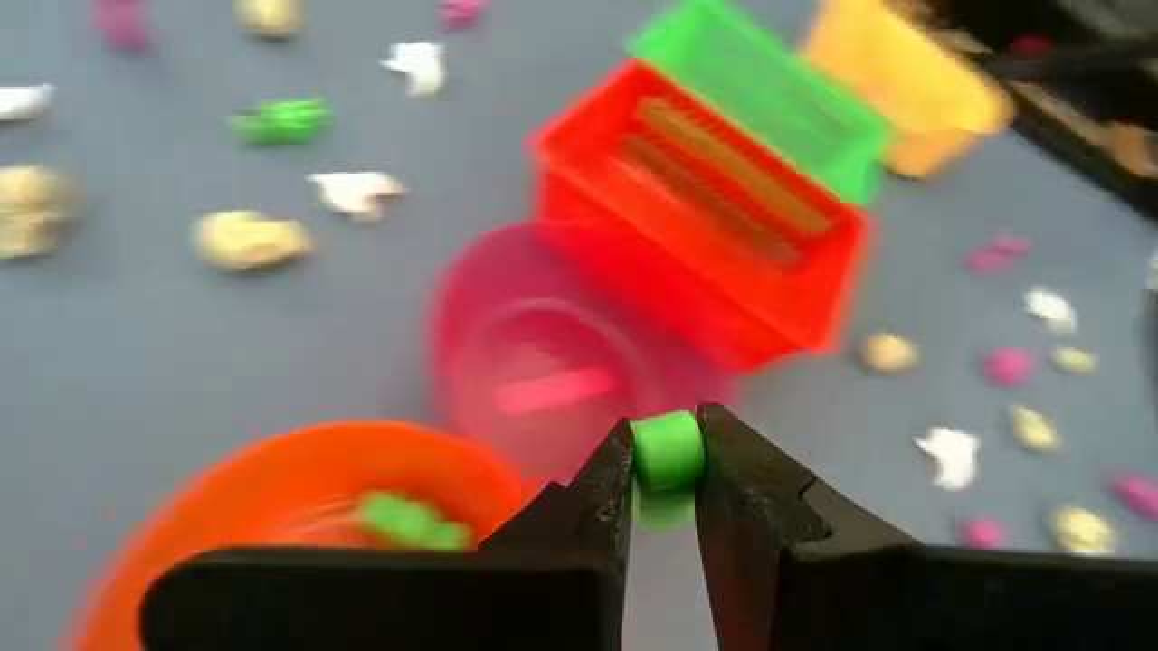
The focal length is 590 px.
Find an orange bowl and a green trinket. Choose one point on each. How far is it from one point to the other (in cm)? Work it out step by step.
Orange bowl: pixel (274, 527), depth ≈ 17.4 cm
Green trinket: pixel (664, 449), depth ≈ 8.9 cm
Difference in the image plane ≈ 11.2 cm
Depth difference = 17.4 - 8.9 = 8.5 cm
Distance = √(difference in the image plane² + depth difference²) = √(11.2² + 8.5²) = 14.1 cm
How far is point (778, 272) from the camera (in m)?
0.34
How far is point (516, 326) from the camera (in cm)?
26.1
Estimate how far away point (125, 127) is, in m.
0.25
